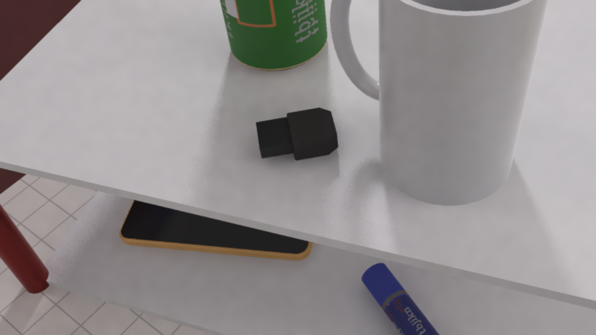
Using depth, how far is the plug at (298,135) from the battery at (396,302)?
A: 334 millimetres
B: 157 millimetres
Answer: B
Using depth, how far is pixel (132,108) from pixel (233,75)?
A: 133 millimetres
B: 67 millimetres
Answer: B
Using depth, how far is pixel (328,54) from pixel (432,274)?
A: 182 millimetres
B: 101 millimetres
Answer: A
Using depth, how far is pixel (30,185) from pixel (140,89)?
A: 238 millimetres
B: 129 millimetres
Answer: A
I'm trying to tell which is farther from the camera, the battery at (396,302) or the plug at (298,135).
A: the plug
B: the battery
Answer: B
